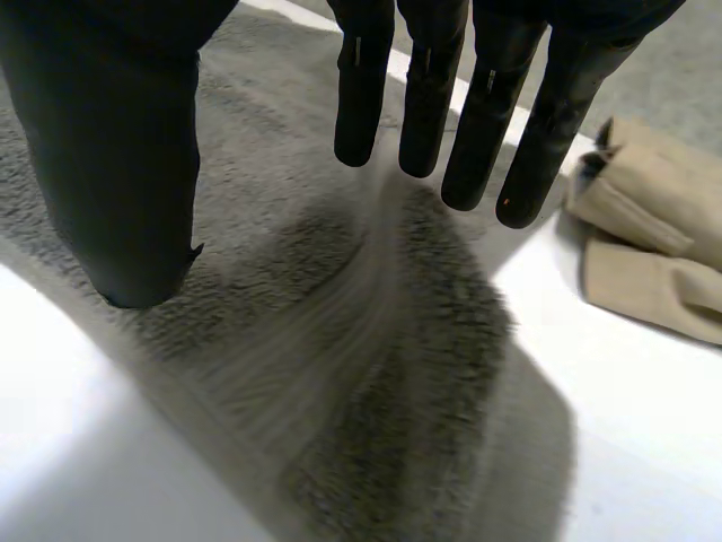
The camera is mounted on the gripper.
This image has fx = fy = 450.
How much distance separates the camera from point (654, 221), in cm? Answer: Looks like 22.5 cm.
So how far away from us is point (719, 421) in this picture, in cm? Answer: It's 18.3 cm away.
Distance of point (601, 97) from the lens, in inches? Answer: Around 22.4 in.
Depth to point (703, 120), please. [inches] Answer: 21.5 in or so.
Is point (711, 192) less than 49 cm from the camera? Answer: Yes.
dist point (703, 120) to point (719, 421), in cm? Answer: About 52.0 cm, straight-line.
